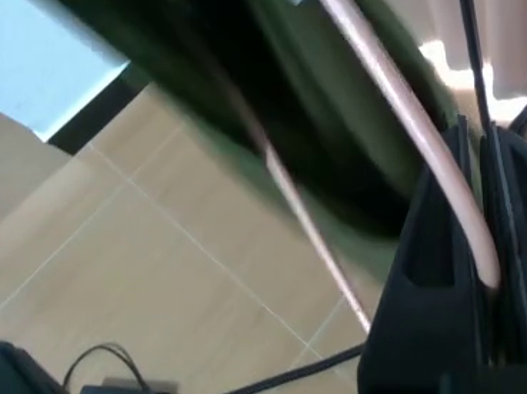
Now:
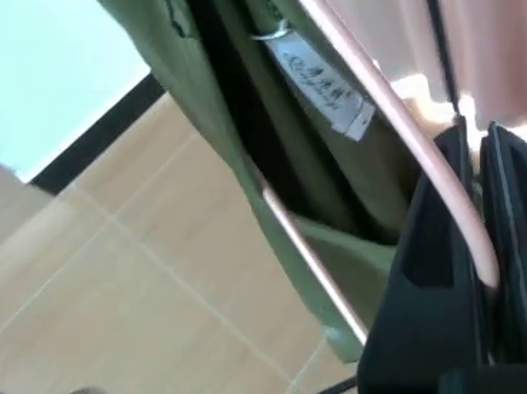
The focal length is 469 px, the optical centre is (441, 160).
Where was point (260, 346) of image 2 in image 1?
[275, 309]
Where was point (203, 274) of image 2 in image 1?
[219, 237]
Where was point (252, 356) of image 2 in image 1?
[267, 318]
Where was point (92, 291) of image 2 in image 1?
[110, 251]
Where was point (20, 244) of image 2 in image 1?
[41, 203]
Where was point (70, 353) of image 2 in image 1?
[91, 309]
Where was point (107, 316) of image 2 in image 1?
[126, 275]
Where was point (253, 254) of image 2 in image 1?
[268, 219]
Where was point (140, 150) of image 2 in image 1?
[155, 112]
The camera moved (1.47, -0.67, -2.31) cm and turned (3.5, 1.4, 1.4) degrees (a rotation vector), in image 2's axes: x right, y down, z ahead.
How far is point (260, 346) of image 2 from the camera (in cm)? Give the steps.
In image 1: (275, 309)
Lens distortion: small
Without the rotation = (275, 309) rotated by (-3.5, -1.4, -1.4) degrees = (262, 347)
Disparity in x = 262 - 260 = 2 px, too small to triangulate
Estimated depth: about 109.8 cm
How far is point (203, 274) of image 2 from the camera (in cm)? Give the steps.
In image 1: (219, 237)
Lens distortion: small
Without the rotation = (219, 237) rotated by (-3.5, -1.4, -1.4) degrees = (204, 274)
Disparity in x = 204 - 203 = 1 px, too small to triangulate
Estimated depth: about 121.3 cm
